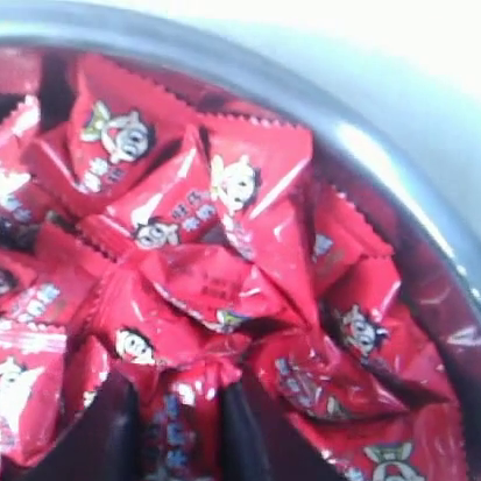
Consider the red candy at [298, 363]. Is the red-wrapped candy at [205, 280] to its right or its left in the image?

Left

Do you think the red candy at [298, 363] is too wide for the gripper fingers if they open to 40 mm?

No

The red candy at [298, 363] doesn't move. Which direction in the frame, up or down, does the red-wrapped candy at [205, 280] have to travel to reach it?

Down

